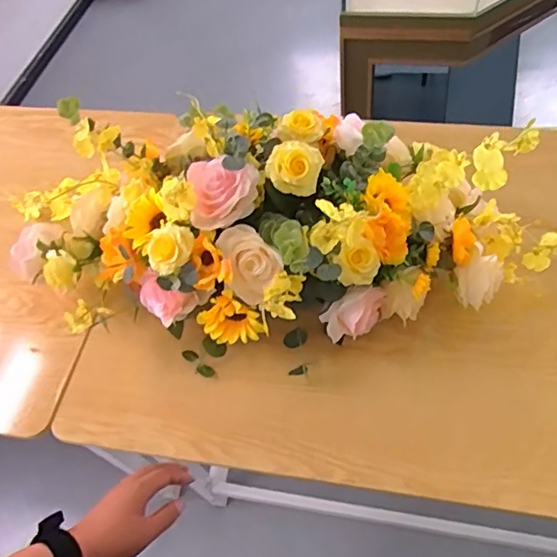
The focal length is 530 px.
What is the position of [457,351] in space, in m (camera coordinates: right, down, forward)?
(0.229, 0.092, 0.684)

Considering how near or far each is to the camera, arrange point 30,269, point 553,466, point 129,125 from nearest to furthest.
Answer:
point 553,466 < point 30,269 < point 129,125

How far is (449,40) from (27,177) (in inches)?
37.65

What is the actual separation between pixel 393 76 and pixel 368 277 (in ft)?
7.227

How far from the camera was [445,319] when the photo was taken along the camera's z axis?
70.7cm

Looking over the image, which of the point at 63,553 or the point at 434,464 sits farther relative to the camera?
the point at 434,464

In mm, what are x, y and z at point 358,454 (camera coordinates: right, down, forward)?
(94, 203, 638)

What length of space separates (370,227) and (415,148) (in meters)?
0.226

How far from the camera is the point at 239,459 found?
2.131ft

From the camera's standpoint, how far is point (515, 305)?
0.693 meters

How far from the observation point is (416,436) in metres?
0.643

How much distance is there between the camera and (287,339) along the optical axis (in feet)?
2.216

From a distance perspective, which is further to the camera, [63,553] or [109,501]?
[109,501]

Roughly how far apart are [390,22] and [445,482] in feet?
3.236

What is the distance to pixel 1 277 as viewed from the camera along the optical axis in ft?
2.698

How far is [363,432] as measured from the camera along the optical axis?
0.652 metres

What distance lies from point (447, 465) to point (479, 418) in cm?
6.8

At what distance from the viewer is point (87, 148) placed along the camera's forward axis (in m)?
0.629

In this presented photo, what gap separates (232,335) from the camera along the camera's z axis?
653mm

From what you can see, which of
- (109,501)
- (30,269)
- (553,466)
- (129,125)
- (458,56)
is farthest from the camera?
(458,56)

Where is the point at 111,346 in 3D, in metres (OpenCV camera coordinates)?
(-0.222, 0.088, 0.732)

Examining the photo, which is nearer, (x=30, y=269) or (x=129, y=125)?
(x=30, y=269)

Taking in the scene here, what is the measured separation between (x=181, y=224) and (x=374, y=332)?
29.0 cm
